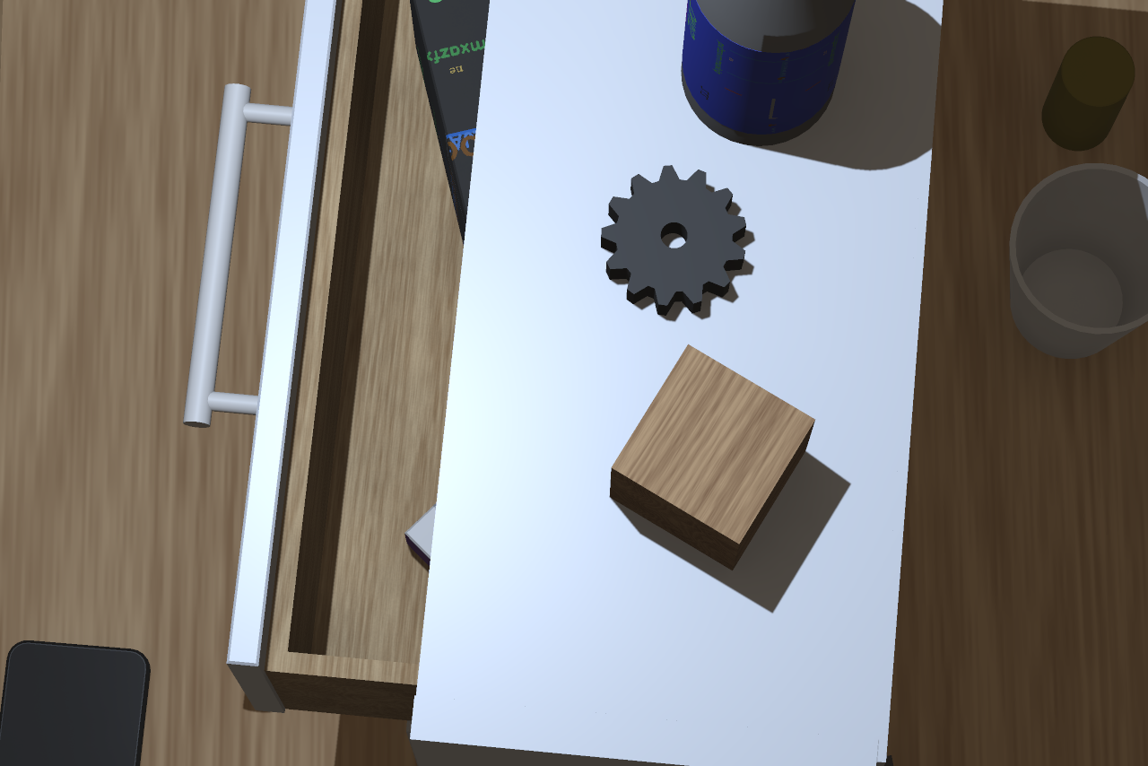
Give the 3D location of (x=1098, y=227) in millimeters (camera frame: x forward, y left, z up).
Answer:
(1769, -263, 78)

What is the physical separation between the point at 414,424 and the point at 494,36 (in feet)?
0.625

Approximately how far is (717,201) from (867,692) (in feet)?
0.628

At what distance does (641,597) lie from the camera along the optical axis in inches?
51.24

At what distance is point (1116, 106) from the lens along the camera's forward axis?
1.751 metres

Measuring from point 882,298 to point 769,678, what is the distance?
15.1 cm

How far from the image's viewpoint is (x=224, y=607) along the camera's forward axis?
1761 millimetres

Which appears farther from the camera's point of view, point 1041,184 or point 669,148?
point 1041,184

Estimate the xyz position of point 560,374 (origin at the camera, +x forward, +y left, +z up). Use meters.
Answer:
(1.321, 0.005, 0.003)

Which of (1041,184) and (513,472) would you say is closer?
(513,472)

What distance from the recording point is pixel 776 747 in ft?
4.227

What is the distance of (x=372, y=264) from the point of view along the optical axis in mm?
1479

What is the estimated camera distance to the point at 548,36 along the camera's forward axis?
1.352 metres

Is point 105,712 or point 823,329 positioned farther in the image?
point 105,712

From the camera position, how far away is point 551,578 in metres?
1.303

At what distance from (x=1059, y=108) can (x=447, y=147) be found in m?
0.475

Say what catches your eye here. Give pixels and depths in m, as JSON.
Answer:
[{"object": "cylinder", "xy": [1088, 93], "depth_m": 1.744}, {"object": "cup", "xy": [1081, 259], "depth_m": 1.799}]

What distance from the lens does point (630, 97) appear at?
134.6cm
